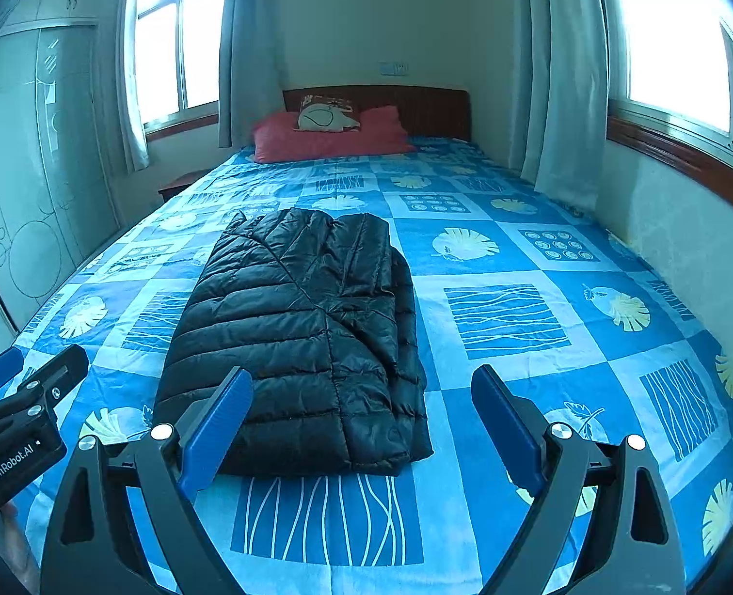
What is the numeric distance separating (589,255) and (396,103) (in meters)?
1.511

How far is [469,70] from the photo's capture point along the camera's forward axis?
1427 mm

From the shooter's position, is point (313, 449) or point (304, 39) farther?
point (304, 39)

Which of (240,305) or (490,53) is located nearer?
(240,305)

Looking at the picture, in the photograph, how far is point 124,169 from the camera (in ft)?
5.428

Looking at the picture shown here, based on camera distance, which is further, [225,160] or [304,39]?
[225,160]

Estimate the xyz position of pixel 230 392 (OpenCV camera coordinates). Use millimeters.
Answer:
(-50, 35, 98)

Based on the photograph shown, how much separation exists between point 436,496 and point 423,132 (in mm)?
1876

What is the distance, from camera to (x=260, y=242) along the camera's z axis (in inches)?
14.67

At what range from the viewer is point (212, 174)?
121.7 centimetres

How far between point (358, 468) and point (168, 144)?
2.392 meters

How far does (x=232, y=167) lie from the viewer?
131.4cm

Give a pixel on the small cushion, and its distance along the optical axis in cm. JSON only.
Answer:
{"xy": [329, 116], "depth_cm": 134.3}

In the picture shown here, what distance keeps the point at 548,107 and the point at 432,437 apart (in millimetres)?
860

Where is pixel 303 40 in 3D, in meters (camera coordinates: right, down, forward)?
(-0.390, -1.600, 1.324)

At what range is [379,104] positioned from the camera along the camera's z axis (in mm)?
1547

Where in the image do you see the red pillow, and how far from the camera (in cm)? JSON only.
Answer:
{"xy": [324, 142], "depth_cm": 133.3}

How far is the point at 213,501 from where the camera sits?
202 mm

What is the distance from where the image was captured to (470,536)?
7.12 inches

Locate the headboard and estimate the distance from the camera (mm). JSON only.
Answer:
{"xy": [411, 108], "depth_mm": 1562}
